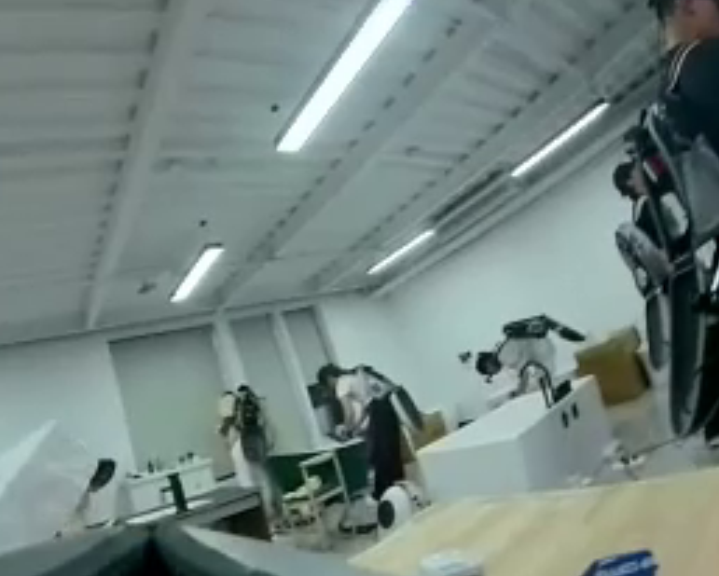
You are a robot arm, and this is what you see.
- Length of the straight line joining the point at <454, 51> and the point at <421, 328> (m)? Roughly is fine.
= 3.4
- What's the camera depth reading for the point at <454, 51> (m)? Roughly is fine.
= 2.9
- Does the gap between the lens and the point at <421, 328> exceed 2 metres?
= Yes
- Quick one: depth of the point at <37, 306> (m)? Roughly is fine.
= 3.5
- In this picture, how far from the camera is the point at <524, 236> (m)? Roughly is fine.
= 5.2
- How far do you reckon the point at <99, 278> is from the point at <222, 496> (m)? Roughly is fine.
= 2.5
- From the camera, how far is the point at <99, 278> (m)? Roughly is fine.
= 3.3
